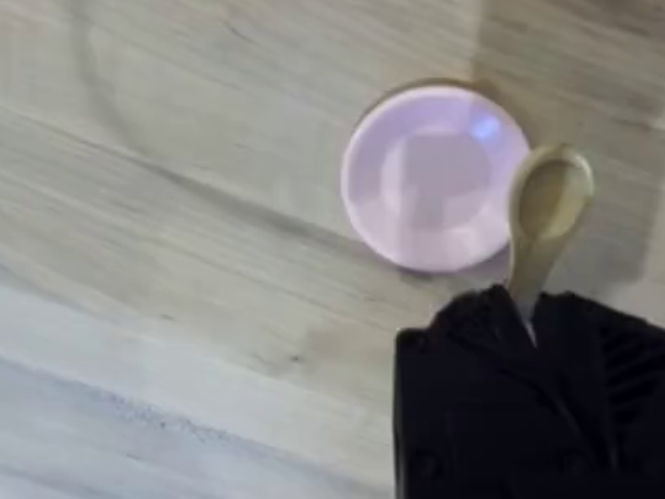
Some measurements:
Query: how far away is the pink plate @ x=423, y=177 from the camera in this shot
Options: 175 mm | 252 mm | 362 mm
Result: 252 mm
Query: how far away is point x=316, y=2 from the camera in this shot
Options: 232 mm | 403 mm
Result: 232 mm
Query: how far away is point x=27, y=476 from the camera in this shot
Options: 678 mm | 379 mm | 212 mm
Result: 379 mm
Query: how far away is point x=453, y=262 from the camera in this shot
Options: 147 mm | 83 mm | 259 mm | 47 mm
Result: 259 mm
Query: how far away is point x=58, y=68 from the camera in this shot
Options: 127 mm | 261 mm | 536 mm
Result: 261 mm
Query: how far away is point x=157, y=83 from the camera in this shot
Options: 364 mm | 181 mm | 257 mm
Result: 257 mm
